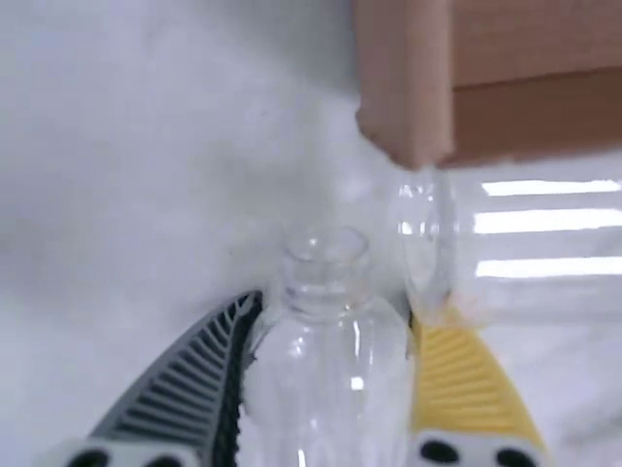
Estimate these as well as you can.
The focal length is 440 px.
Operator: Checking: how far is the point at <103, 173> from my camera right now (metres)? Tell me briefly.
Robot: From the viewpoint of this photo, the point at <103, 173> is 0.125m away.
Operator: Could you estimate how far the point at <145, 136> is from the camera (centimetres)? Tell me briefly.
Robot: The distance between the lens and the point at <145, 136> is 12.1cm.
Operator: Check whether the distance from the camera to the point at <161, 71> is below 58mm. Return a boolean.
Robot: false
